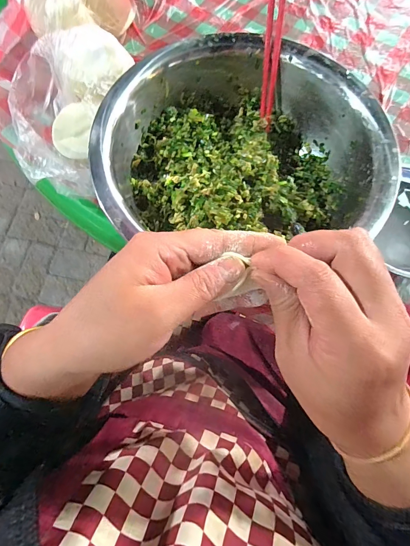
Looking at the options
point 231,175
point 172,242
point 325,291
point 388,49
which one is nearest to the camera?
point 325,291

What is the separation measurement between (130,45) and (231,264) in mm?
470

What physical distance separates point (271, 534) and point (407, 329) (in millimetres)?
167

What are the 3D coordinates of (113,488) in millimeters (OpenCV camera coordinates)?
(-64, 146, 238)

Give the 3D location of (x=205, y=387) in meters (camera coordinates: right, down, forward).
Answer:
(-0.001, 0.127, 0.384)

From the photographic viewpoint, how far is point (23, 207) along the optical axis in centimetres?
111.4

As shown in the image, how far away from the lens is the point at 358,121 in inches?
13.29

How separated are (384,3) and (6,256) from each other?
121.2 centimetres

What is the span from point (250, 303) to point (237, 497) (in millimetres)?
138

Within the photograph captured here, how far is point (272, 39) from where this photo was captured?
0.343 m

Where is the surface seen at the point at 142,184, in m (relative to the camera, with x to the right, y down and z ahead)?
(-0.072, -0.103, 0.354)

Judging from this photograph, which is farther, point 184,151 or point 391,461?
point 184,151

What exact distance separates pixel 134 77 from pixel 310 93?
20.7 cm

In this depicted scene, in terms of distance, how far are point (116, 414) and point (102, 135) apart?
29.1cm

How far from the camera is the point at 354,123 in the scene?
34.2 centimetres

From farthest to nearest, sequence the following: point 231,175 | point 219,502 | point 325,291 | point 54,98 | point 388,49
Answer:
point 388,49
point 54,98
point 231,175
point 219,502
point 325,291

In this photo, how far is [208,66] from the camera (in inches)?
14.35

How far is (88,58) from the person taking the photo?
33.7 cm

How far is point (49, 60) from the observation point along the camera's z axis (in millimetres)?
329

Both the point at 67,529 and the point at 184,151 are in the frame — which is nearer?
the point at 67,529

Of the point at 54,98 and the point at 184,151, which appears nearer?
the point at 184,151

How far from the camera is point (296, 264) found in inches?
7.14

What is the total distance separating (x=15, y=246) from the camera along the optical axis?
1086 mm
